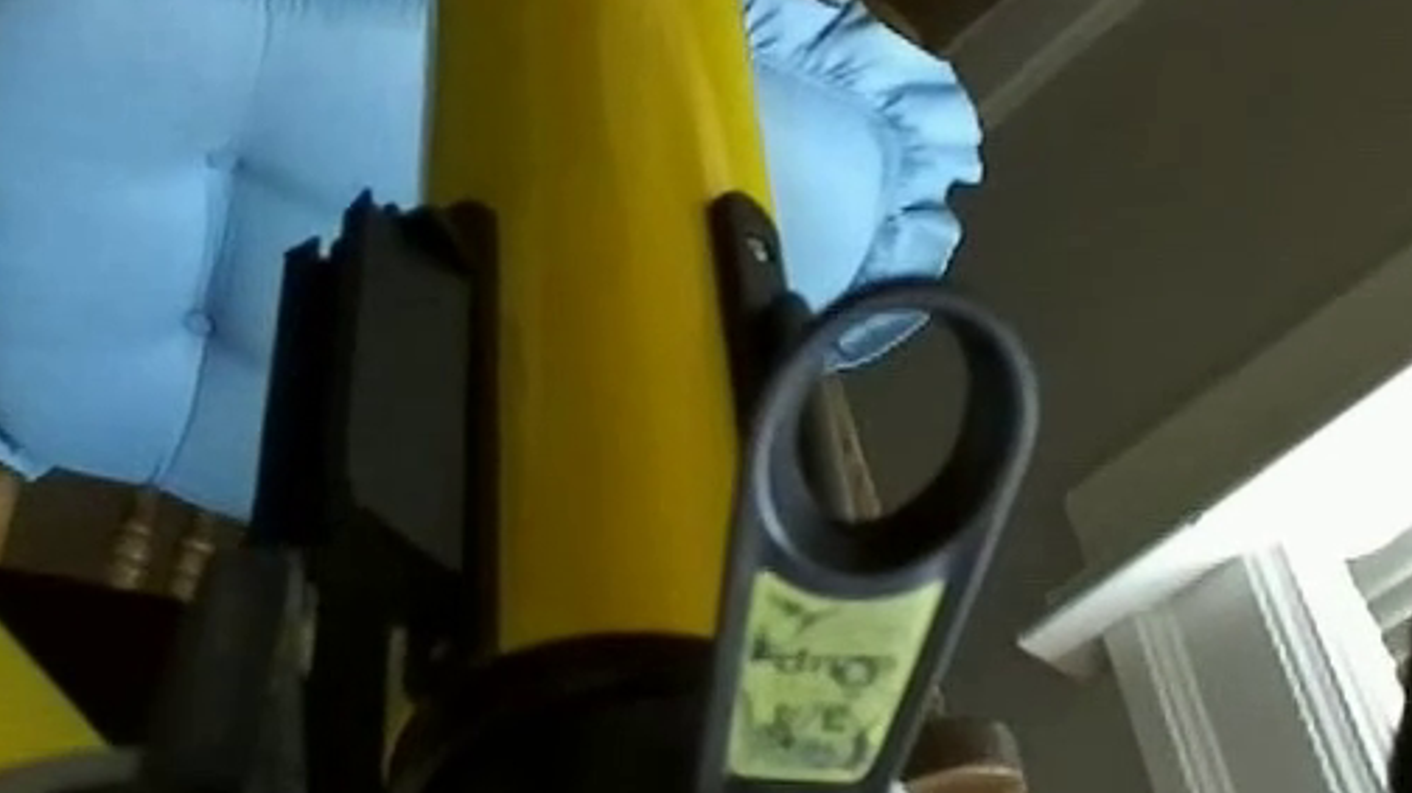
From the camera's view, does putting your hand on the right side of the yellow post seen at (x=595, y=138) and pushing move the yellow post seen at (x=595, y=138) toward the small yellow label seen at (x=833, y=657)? no
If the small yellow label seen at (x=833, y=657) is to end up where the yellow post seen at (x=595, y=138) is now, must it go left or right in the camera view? left
